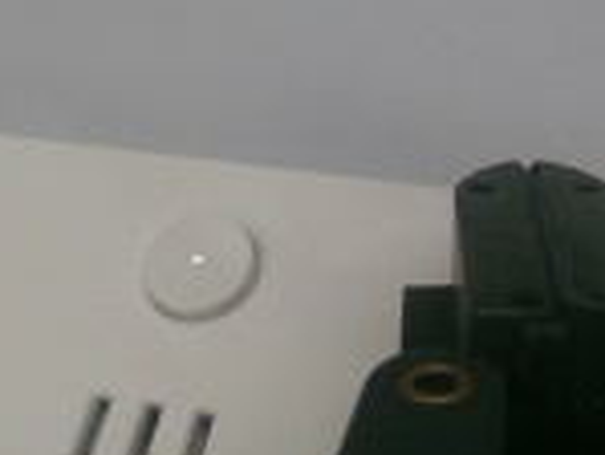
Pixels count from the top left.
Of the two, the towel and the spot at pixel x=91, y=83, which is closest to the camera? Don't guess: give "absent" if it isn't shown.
absent
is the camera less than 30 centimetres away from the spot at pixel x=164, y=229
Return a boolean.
True
